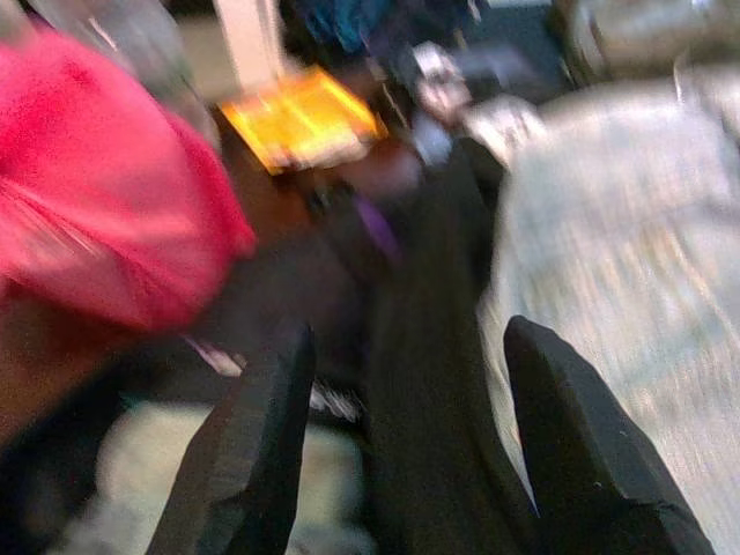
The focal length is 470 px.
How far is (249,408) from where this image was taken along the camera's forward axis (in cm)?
7.4

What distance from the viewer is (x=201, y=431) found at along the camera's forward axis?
0.240ft

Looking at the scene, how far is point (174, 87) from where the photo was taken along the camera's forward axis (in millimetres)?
415

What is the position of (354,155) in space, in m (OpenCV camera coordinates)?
(-0.018, -0.111, 0.434)

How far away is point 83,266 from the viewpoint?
24.9 centimetres

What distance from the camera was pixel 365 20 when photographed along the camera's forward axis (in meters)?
0.892

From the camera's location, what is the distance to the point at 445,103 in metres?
0.455

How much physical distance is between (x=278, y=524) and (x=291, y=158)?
0.408 meters

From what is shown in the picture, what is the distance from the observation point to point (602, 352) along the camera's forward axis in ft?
0.425

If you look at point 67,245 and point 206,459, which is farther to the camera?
point 67,245

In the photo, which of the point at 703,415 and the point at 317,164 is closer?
the point at 703,415

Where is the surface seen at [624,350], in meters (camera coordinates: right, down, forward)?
(0.069, 0.021, 0.128)

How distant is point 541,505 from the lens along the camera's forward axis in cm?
8.1

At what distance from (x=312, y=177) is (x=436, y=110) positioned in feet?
0.454

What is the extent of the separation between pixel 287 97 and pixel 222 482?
20.55 inches

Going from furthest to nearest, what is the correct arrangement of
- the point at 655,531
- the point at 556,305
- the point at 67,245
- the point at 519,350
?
the point at 67,245 → the point at 556,305 → the point at 519,350 → the point at 655,531

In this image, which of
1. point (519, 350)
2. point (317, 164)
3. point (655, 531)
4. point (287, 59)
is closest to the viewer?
point (655, 531)

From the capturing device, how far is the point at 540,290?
0.483 feet

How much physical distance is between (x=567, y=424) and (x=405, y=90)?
444mm

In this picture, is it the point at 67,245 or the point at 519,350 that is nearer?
the point at 519,350

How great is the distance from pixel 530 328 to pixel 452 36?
2.989ft

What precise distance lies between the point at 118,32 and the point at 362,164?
0.218 meters

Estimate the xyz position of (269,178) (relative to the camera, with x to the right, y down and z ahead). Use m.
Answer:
(-0.097, -0.090, 0.436)
